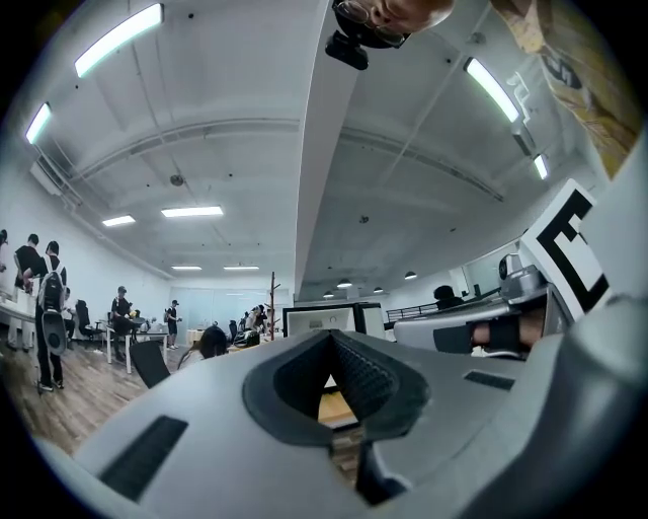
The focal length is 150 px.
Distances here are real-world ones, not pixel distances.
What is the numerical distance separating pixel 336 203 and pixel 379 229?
146.4 centimetres

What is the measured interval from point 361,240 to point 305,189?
3260mm

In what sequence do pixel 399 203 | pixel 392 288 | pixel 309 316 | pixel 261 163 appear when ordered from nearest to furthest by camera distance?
pixel 309 316 → pixel 261 163 → pixel 399 203 → pixel 392 288

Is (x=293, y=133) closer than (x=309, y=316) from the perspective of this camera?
No

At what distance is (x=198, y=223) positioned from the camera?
3249 mm

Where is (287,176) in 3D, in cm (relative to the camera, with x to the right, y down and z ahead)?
(-69.8, -146.2, 252.2)

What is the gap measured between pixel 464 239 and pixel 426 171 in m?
3.40

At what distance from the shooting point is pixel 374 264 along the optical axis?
5328 millimetres

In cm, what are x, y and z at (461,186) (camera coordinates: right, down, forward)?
(294.5, -156.3, 248.4)

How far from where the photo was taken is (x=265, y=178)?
8.181 ft

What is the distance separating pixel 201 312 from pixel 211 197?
13.129 feet

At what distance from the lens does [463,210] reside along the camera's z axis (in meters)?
3.12

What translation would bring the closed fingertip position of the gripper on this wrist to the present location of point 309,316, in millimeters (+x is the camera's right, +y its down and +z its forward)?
(-115, 334, 848)

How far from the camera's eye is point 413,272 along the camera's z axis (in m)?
5.61

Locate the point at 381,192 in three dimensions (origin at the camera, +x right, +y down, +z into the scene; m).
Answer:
(1.091, -1.294, 2.771)

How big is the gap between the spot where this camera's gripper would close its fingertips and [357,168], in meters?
2.70

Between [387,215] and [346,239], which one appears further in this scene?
[346,239]

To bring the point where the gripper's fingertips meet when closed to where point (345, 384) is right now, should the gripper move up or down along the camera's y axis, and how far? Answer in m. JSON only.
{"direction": "down", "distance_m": 0.031}

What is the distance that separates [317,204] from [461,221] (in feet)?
14.79

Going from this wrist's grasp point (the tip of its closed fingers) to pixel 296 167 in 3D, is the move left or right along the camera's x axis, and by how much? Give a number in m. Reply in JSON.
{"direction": "left", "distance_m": 0.513}

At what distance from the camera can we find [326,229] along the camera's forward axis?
374.5 cm

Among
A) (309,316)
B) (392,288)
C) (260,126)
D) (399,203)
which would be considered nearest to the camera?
(309,316)

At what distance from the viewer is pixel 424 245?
14.563ft

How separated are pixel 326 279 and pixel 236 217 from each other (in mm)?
3843

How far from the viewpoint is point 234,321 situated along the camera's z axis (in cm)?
436.4

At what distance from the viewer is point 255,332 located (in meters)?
2.14

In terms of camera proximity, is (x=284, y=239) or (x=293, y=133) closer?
(x=293, y=133)
